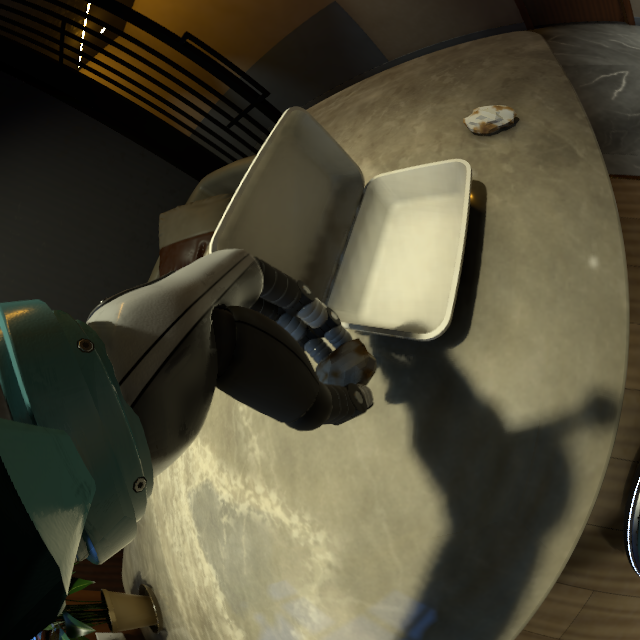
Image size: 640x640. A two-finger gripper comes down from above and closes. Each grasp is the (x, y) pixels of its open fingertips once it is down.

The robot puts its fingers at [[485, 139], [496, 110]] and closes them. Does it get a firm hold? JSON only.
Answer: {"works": true}

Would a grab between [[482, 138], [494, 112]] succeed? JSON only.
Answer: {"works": true}

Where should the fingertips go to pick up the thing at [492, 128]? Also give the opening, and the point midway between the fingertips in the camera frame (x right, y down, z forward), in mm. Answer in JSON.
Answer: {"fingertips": [[466, 134], [517, 111]], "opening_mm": 76, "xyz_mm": [199, -229, 239]}

